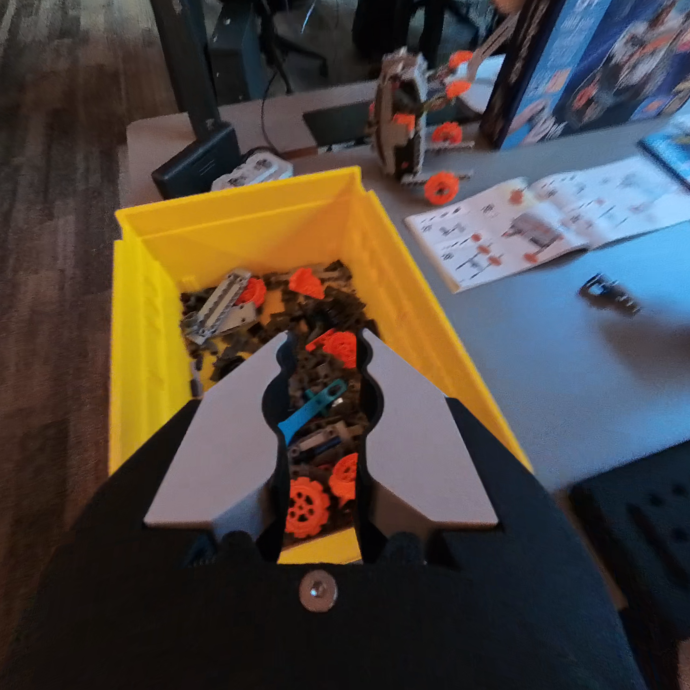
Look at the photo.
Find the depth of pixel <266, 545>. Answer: approximately 8.0 inches
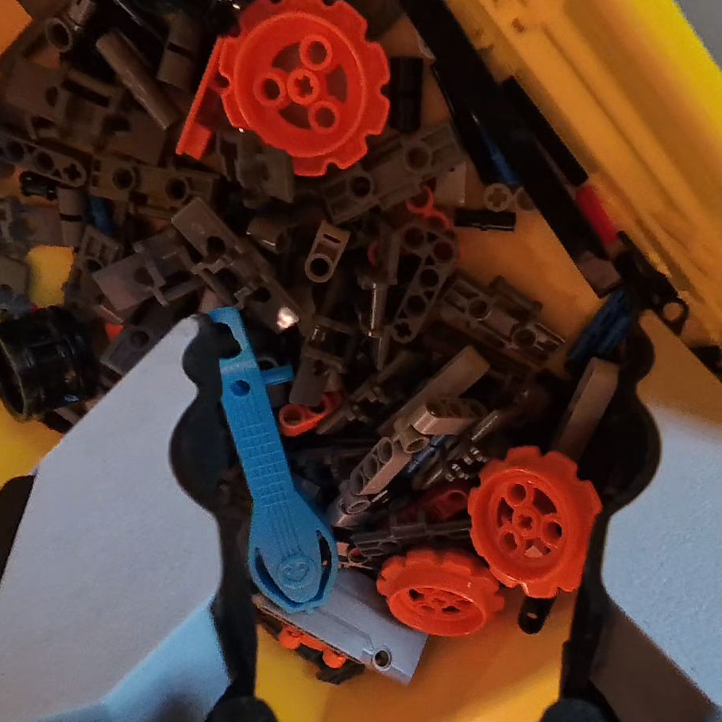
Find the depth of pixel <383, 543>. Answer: approximately 7.7 inches
